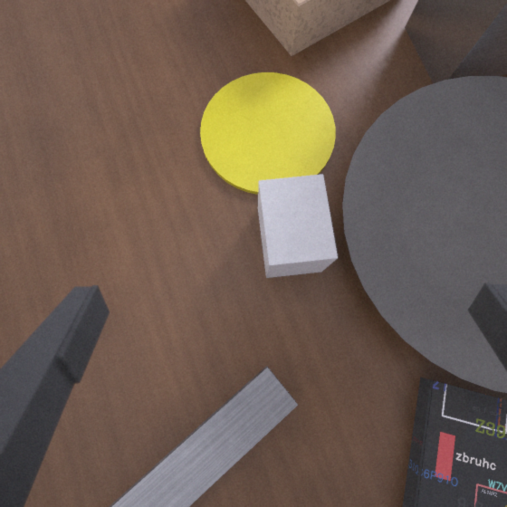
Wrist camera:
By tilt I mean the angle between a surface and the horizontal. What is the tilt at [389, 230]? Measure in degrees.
About 23 degrees.
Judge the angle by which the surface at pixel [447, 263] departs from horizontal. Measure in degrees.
About 0 degrees.
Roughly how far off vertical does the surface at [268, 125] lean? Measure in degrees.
About 90 degrees.
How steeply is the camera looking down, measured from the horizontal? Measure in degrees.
About 77 degrees.
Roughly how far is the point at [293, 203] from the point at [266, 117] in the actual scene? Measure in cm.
About 8cm.
